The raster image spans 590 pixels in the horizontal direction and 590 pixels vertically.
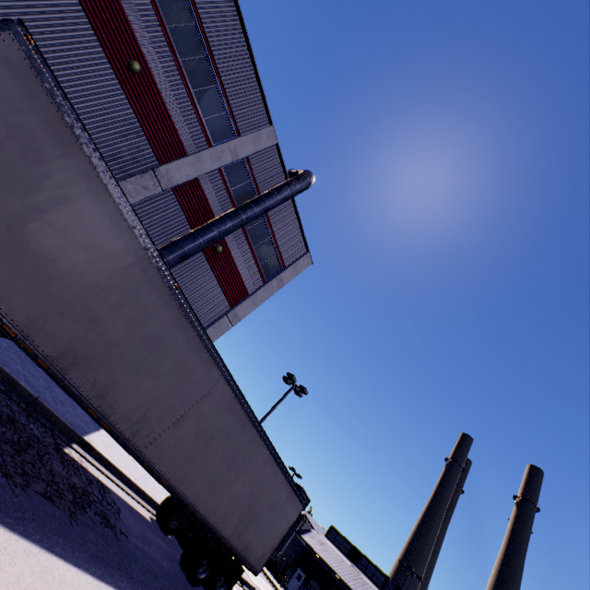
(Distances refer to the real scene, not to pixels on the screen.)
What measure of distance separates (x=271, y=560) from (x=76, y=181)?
160 feet

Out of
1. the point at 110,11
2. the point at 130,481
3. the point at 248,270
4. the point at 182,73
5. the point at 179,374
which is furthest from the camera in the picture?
the point at 248,270

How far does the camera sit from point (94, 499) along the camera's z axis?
22.9ft

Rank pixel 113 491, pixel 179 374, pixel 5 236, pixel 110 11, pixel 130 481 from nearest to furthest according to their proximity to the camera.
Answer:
pixel 5 236
pixel 179 374
pixel 113 491
pixel 130 481
pixel 110 11

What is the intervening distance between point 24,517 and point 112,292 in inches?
145

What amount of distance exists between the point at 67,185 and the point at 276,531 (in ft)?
40.7

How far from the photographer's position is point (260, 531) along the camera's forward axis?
401 inches

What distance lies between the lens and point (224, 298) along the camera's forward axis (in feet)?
54.8

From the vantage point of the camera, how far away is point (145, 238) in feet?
20.1

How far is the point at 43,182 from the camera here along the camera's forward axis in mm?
4930

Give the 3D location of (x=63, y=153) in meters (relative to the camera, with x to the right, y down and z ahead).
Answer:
(-3.96, -2.42, 5.04)

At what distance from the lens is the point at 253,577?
71.0ft

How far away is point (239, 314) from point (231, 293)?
4.44ft

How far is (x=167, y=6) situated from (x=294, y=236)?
1214 cm

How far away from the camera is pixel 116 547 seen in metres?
6.17

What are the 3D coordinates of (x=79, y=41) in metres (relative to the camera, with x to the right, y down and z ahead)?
(-7.62, -8.99, 10.44)

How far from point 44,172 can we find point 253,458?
29.5ft

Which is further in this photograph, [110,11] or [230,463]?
[110,11]

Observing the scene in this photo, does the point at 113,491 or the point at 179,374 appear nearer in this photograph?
the point at 179,374

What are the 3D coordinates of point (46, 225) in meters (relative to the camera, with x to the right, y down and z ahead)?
(-4.24, -1.19, 5.04)

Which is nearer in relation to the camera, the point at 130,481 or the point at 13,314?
the point at 13,314

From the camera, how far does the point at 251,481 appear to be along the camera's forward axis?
9477 millimetres

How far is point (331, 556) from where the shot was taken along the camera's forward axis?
4244cm
